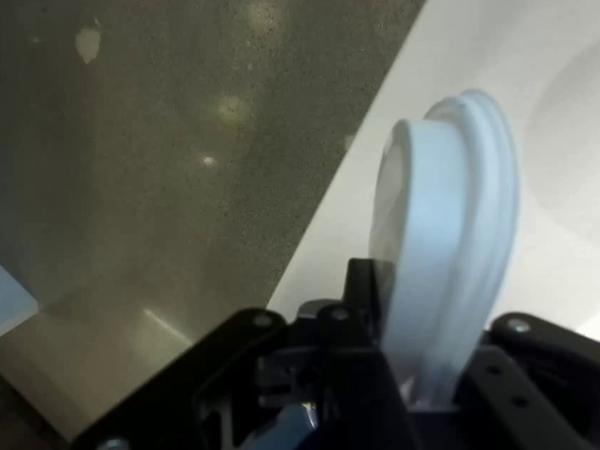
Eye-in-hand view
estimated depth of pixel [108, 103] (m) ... 1.8
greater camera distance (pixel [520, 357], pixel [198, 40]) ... pixel [198, 40]
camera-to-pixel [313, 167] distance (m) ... 1.4
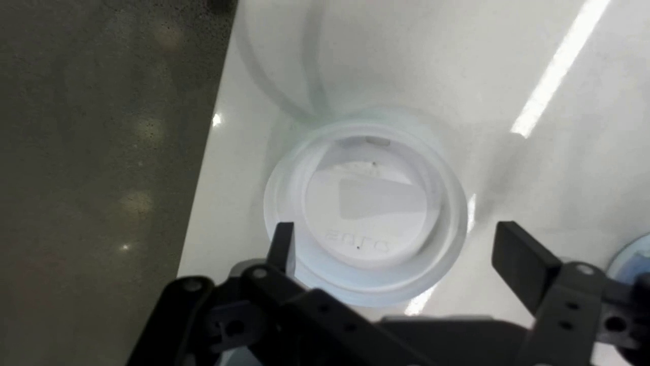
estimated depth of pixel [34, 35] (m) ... 1.2
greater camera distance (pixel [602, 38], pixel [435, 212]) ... pixel [435, 212]
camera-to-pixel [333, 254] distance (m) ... 0.2
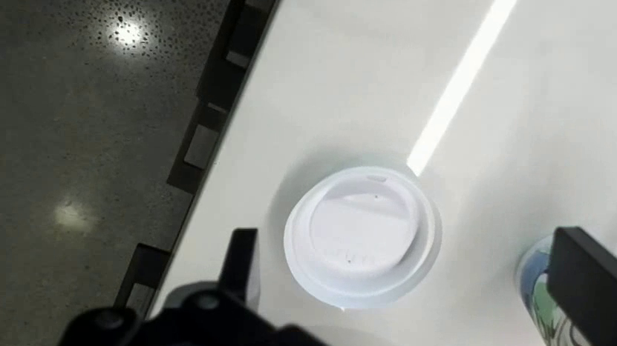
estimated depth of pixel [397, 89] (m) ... 0.3
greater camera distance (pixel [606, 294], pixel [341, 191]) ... pixel [341, 191]
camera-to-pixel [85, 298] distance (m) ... 1.4
